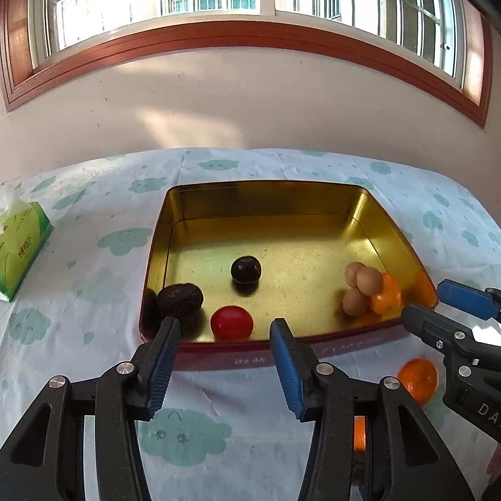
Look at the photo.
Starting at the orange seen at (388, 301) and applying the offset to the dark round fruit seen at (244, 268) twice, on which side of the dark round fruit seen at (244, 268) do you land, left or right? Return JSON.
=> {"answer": "left"}
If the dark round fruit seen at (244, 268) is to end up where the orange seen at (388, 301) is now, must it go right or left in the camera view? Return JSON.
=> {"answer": "right"}
